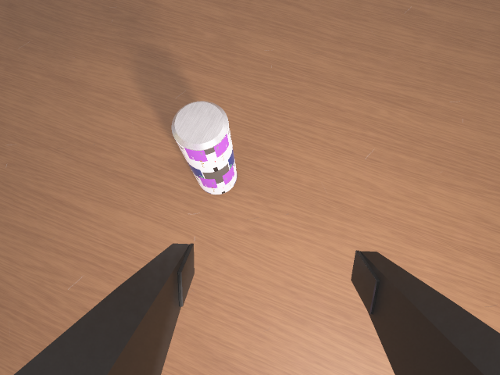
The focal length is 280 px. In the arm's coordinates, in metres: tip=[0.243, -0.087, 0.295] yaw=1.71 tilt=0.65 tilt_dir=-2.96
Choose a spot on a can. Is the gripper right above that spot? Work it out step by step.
Can: pixel (206, 145)
Where the gripper would land if lowered vertically: (262, 280)
Gap right in the picture ≈ -0.054 m
Gap up in the picture ≈ 0.109 m
Picture right, in the arm's axes = (cos(yaw), sin(yaw)) = (cos(1.71), sin(1.71)) = (-0.139, 0.990)
Picture up, in the arm's axes = (-sin(yaw), cos(yaw)) = (-0.990, -0.139)
Move = gap right × picture right + gap up × picture up = -0.054 × (-0.139, 0.990) + 0.109 × (-0.990, -0.139) = (-0.100, -0.069) m
Target = tip + move = (0.243, -0.087) + (-0.100, -0.069) = (0.143, -0.156) m
Length of the move = √((-0.100)² + (-0.069)²) = 0.121 m
Lined up (within 0.02 m)? 0.121 ≥ 0.02, so no
